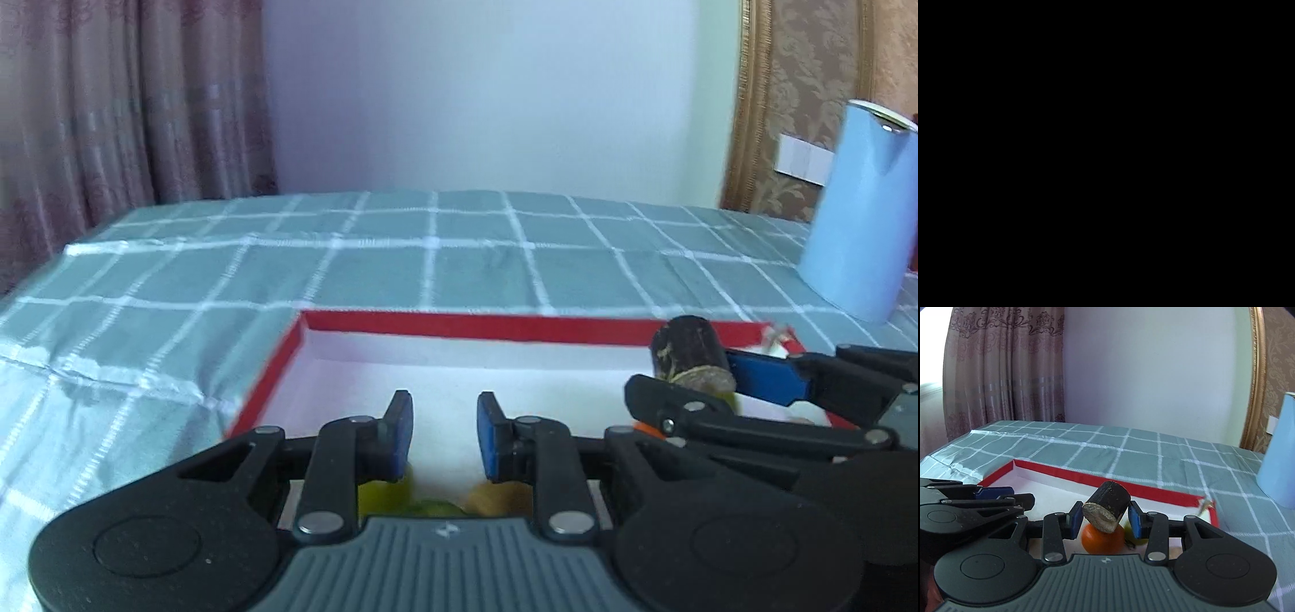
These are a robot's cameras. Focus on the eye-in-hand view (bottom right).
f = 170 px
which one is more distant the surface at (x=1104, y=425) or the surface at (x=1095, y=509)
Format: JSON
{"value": "surface at (x=1104, y=425)"}

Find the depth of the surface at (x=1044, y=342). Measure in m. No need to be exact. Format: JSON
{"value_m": 0.96}

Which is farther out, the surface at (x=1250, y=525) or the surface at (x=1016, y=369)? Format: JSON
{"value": "surface at (x=1016, y=369)"}

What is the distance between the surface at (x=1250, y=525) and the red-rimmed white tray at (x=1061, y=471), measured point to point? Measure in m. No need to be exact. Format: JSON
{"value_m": 0.32}

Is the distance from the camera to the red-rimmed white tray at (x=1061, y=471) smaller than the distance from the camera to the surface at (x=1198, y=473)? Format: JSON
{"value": true}

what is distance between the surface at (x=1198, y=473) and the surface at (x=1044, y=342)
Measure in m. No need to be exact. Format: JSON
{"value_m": 1.23}

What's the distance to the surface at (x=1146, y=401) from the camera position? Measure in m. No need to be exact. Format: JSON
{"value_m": 0.99}

